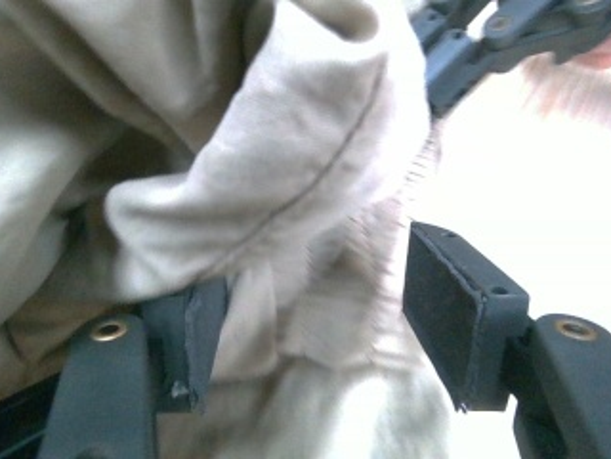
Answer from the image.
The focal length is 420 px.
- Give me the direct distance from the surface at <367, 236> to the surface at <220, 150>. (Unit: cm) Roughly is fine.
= 10
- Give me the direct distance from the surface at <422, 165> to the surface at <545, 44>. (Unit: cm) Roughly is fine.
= 6
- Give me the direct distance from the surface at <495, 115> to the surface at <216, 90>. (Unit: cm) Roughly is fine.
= 18
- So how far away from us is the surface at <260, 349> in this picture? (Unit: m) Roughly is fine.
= 0.13
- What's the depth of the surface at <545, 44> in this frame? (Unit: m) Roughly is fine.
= 0.14
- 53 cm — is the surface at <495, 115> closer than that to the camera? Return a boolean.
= true
